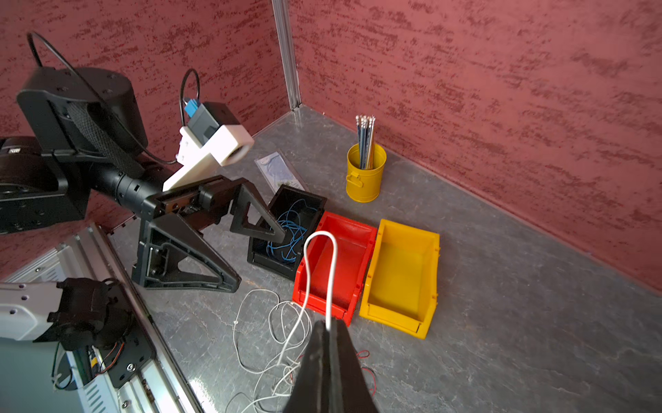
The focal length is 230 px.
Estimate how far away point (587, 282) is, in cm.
48.1
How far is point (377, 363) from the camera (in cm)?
41.8
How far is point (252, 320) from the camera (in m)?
0.47
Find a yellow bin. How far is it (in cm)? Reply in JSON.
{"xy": [364, 181], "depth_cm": 55.7}
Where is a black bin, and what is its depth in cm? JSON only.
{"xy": [288, 197], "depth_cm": 57.7}
